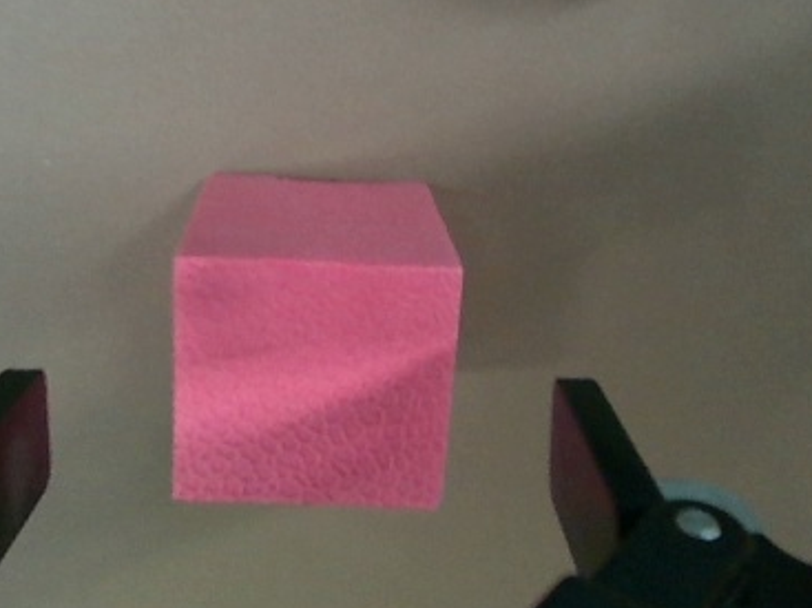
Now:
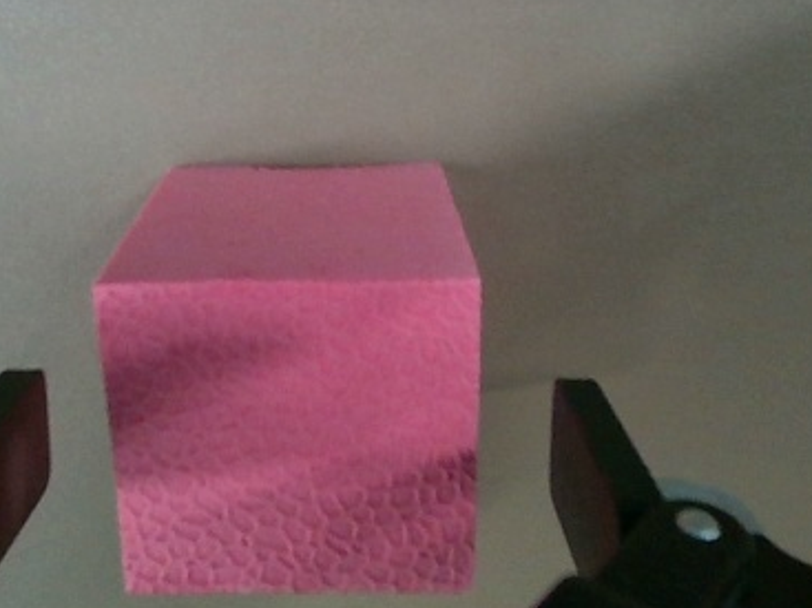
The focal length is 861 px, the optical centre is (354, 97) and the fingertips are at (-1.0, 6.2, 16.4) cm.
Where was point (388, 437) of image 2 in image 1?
[385, 385]
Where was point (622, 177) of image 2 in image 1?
[568, 202]
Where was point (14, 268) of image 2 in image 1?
[72, 248]
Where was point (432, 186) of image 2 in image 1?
[421, 200]
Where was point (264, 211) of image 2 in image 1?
[294, 211]
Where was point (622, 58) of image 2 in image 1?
[573, 110]
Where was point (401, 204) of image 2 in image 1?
[398, 211]
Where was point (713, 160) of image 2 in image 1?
[639, 193]
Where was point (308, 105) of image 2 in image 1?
[325, 130]
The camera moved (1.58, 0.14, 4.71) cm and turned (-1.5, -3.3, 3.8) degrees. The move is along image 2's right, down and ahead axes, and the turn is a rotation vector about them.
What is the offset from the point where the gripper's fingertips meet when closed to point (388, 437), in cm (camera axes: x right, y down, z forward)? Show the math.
Match in image 1: (385, 385)
Lens distortion: small
Corrected for the turn = (385, 385) rotated by (1.5, 3.3, -3.8) degrees = (453, 357)
Shift in y = 357 - 437 = -80 px
Pixels from centre = 357 - 97 = 260 px
Depth = (focal length * move down - pixels from centre * move ahead) / shift = (861 * 0.14 - 260 * 4.71) / (-80) = (120.54 - 1224.6) / (-80) = -1104.06 / (-80) = 13.8 cm
Right of the camera = (x - centre x) * depth / focal length = (388 - 354) * 13.8 / 861 = 0.5 cm
Down from the camera = (y - centre y) * depth / focal length = (437 - 97) * 13.8 / 861 = 5.4 cm
From the fingertips = (right, down, depth) - fingertips = (0.5, 5.4, 13.8) - (-1.0, 6.2, 16.4) = (1.5, -0.8, -2.6) cm
Would closing now pinch that exact spot? maybe
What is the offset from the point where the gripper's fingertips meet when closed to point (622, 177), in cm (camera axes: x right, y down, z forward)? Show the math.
Match in image 1: (568, 202)
Lens distortion: small, but there's too little parallax to triangulate reliably
Depth by eye: about 18.9 cm
Right of the camera = (x - centre x) * depth / focal length = (622 - 354) * 18.9 / 861 = 5.9 cm
Down from the camera = (y - centre y) * depth / focal length = (177 - 97) * 18.9 / 861 = 1.8 cm
From the fingertips = (right, down, depth) - fingertips = (5.9, 1.8, 18.9) - (-1.0, 6.2, 16.4) = (6.9, -4.4, 2.5) cm
Would closing now pinch that exact spot? no
